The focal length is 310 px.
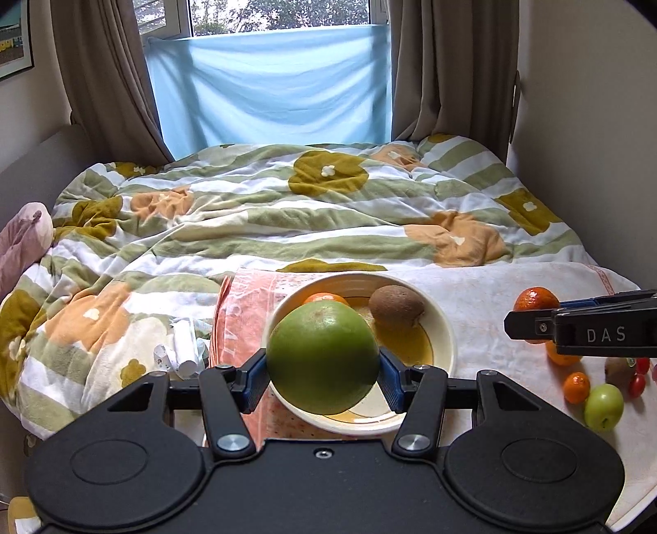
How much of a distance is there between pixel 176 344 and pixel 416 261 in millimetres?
549

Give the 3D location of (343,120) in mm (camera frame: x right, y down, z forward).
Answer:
(93, -805, 1352)

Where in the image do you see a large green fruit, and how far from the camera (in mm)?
(322, 356), 114 mm

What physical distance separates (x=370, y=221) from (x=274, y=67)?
3.184 ft

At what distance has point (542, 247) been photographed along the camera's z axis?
70.3 cm

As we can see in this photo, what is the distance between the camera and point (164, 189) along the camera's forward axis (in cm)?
96.8

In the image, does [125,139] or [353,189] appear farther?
[125,139]

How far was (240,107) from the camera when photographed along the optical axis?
1.263 meters

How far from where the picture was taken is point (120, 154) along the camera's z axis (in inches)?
45.52

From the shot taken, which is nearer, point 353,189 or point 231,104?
point 353,189

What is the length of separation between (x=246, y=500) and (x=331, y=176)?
97.2 centimetres

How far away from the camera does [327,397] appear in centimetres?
11.6

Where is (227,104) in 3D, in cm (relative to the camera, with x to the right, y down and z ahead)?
(-46.8, -87.0, 124.5)

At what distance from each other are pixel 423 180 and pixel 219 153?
2.676 feet

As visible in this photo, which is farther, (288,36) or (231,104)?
(231,104)

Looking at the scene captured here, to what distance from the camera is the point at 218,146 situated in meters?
1.163

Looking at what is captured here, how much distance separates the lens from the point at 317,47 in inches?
43.21

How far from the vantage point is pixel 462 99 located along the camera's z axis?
3.371ft
